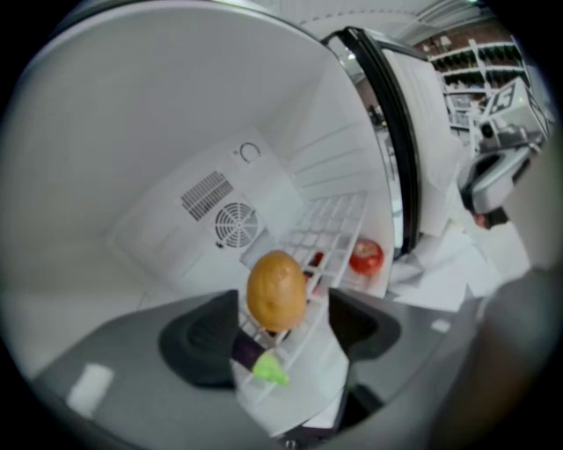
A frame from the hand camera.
The camera is separated from the point at column 171, row 296 by 6.2 inches.
The distance separating the point at column 229, row 126 and the point at column 213, row 136 is roughly 1.2 inches.
Measured from the camera, the point at column 213, row 136 is 6.6 inches away.
The 3D distance between the point at column 387, row 121 and the point at column 187, row 218 comes to 13.2 inches.
The distance between the camera and the point at column 387, row 121 comes out to 5.2 inches.
The point at column 269, row 175 lies at roughly 10.9 inches from the camera.
From the lens, the point at column 187, row 218 is about 7.1 inches away.
